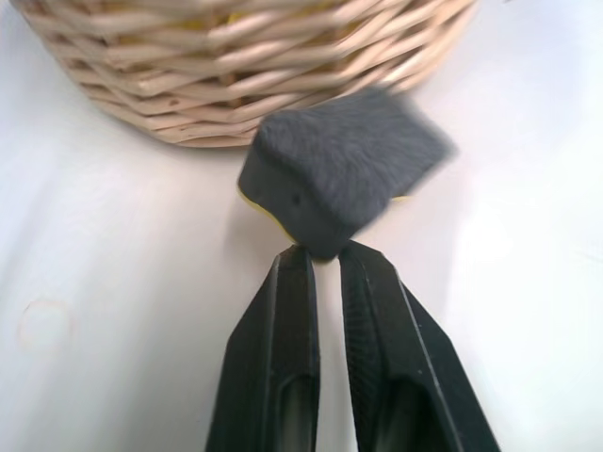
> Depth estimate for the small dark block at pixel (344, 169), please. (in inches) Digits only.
3.3
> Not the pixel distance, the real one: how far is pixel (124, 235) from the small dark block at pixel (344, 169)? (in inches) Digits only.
4.0
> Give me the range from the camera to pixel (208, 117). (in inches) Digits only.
4.8
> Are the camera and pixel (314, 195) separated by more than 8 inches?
nope
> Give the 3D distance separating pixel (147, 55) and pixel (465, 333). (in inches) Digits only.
5.0
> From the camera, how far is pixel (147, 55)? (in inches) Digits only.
4.0
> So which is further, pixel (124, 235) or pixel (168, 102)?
pixel (124, 235)
